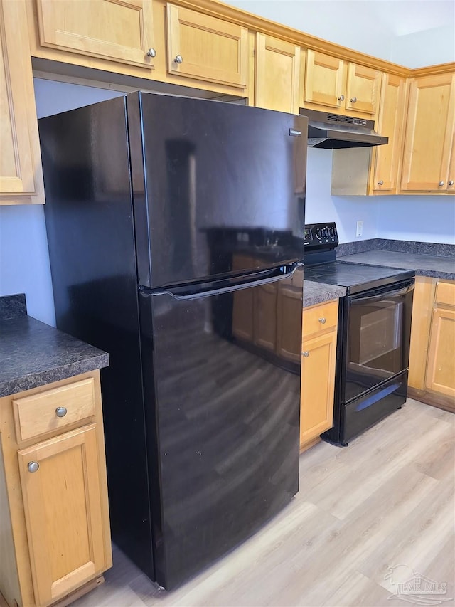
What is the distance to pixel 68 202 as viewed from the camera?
1559 mm

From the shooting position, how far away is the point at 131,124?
1.21 meters

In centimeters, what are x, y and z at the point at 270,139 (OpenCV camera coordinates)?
(15, -56, 151)

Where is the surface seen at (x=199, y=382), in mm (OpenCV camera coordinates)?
(-93, 260, 1460)

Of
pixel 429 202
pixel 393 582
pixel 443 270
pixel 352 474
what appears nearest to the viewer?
pixel 393 582

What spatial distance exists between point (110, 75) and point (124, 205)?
657 millimetres

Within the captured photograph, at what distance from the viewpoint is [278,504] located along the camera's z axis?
191 cm

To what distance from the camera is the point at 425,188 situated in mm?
2945

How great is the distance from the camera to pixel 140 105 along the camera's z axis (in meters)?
1.17

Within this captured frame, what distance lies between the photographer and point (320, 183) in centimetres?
296

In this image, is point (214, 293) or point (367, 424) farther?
point (367, 424)

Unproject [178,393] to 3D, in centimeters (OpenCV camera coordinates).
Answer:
(-16, 29, 141)

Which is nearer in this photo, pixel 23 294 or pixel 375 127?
pixel 23 294

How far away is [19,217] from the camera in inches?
67.4

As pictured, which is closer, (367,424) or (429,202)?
(367,424)

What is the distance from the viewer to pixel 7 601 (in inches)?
59.4

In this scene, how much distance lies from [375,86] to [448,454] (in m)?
2.17

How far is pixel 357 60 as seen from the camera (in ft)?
8.19

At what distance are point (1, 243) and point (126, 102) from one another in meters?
0.83

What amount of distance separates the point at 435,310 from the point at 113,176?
2196mm

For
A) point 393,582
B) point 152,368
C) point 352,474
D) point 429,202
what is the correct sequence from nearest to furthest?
point 152,368 < point 393,582 < point 352,474 < point 429,202

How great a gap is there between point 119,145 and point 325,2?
84.4 inches

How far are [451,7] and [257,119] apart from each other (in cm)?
226
